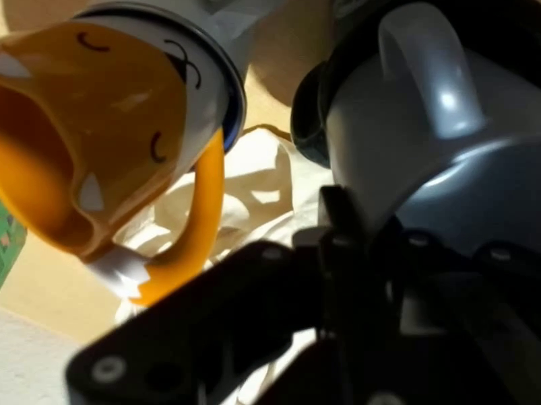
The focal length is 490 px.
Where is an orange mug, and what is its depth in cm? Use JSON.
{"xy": [98, 99], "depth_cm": 16.3}
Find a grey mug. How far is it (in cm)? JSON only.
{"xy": [463, 153], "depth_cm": 12.3}
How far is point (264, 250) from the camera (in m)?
0.120
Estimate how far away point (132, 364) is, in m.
0.085
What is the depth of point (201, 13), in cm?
21.3
